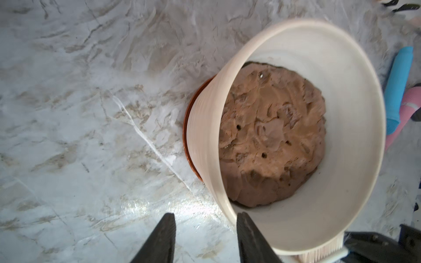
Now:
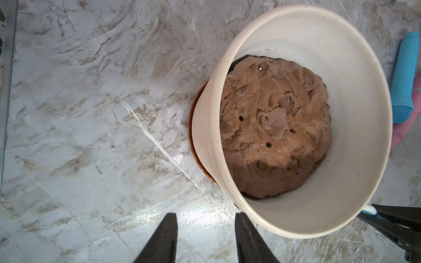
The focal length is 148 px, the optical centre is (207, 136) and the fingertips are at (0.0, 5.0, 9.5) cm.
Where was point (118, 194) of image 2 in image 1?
[106, 193]
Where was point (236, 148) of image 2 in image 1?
[232, 158]
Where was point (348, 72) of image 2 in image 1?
[347, 89]
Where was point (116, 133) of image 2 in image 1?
[106, 129]
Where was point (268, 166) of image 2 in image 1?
[262, 177]
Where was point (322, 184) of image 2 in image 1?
[312, 196]
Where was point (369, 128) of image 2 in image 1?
[362, 147]
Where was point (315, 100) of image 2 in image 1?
[313, 113]
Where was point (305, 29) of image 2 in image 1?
[311, 42]
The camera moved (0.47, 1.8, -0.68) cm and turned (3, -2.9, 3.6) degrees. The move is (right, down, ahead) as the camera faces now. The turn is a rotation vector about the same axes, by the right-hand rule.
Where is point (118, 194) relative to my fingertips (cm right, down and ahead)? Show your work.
Match in image 1: (106, 193)
Lens distortion: small
With the camera's turn undone = (106, 193) rotated by (-3, 2.9, -3.6) degrees = (118, 206)
Shift in y = 206 − 194 = 12 px
Pixels from centre = 206 − 136 = 70 px
Depth = (focal length × move down − pixels from centre × move ahead) / shift = (148 × 1.8 − 70 × (-0.68)) / 12 = (266.4 − (-47.6)) / 12 = 314 / 12 = 26.2 cm
Right of the camera ≈ -15.9 cm
Down from the camera ≈ 9.5 cm
Offset = (right, down, depth) − fingertips = (-15.9, 9.5, 26.2) − (0.0, 5.0, 9.5) = (-15.9, 4.5, 16.7) cm
Between the fingers? no
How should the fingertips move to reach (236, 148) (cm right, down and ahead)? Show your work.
Match in image 1: (232, 158)
Lens distortion: small
With the camera's turn undone = (232, 158) rotated by (-3, 2.9, -3.6) degrees = (242, 164)
Shift in y = 164 − 148 = 16 px
Pixels from centre = 164 − 136 = 28 px
Depth = (focal length × move down − pixels from centre × move ahead) / shift = (148 × 1.8 − 28 × (-0.68)) / 16 = (266.4 − (-19.04)) / 16 = 285.44 / 16 = 17.8 cm
Right of the camera = (x − centre x) × depth / focal length = (236 − 207) × 17.8 / 148 = 3.5 cm
Down from the camera = (y − centre y) × depth / focal length = (148 − 136) × 17.8 / 148 = 1.4 cm
Offset = (right, down, depth) − fingertips = (3.5, 1.4, 17.8) − (0.0, 5.0, 9.5) = (3.5, -3.6, 8.3) cm
Between the fingers? no
